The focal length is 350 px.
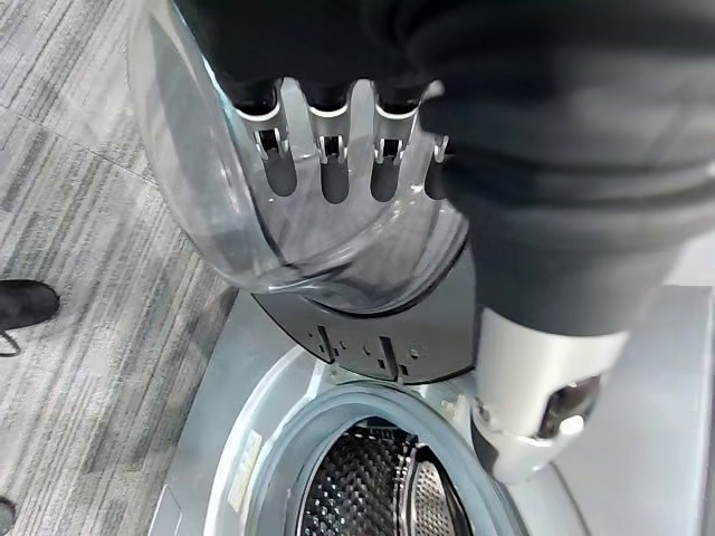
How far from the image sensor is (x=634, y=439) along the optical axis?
0.203 meters

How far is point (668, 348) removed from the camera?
0.209 meters

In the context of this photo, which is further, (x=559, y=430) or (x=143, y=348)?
(x=143, y=348)

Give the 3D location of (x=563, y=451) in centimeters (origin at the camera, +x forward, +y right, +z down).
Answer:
(22.4, 12.8, 10.9)

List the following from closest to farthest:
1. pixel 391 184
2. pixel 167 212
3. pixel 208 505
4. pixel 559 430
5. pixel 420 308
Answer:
1. pixel 559 430
2. pixel 391 184
3. pixel 420 308
4. pixel 208 505
5. pixel 167 212

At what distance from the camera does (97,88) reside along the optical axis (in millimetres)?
498

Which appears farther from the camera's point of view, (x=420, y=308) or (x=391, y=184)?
(x=420, y=308)

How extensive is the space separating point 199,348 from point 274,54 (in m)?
0.626

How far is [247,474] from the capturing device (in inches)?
16.83

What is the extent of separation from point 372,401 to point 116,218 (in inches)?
18.86

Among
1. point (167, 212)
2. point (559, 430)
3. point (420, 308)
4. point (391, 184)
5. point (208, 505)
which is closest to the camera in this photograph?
point (559, 430)

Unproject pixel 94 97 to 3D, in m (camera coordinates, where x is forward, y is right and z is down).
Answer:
(0.496, -0.395, -0.271)

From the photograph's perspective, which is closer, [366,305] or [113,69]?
[366,305]

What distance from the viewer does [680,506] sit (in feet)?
0.589

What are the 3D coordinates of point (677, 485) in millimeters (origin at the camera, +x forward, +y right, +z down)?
(184, 168, 109)

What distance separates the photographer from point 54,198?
1.556ft

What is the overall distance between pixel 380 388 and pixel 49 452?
50.6 cm

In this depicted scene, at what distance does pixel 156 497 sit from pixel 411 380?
21.74 inches

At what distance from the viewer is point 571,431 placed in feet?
0.233

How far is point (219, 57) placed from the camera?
0.243 feet

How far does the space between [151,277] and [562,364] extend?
2.056 ft

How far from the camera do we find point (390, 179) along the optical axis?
16.6 centimetres

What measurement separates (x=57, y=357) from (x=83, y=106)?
1.182ft
